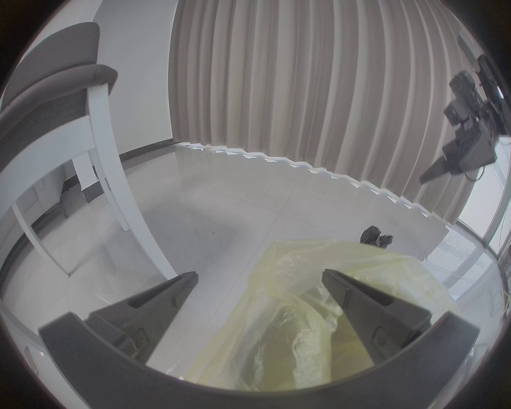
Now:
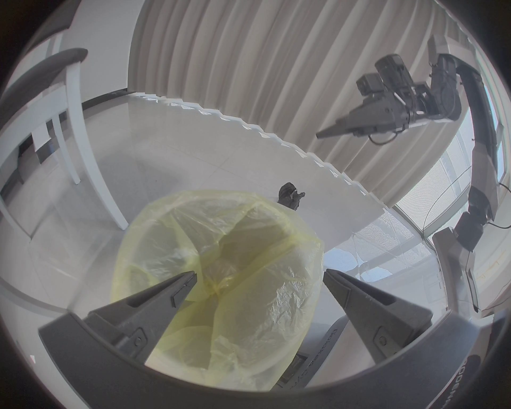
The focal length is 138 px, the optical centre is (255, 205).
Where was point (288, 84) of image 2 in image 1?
[327, 115]
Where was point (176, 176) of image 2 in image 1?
[235, 227]
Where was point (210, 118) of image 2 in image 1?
[255, 161]
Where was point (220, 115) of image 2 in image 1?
[265, 157]
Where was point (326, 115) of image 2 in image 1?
[372, 138]
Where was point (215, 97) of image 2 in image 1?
[257, 141]
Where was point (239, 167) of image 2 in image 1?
[300, 211]
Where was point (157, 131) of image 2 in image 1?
[207, 178]
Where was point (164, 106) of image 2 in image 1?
[209, 153]
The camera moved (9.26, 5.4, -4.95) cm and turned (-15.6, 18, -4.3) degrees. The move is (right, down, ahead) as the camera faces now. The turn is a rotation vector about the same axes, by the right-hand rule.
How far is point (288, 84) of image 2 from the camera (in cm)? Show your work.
Same point in image 1: (327, 115)
Lens distortion: too large to triangulate
Depth ≈ 81.1 cm
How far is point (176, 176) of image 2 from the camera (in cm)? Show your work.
Same point in image 1: (235, 227)
Lens distortion: too large to triangulate
Depth ≈ 50.7 cm
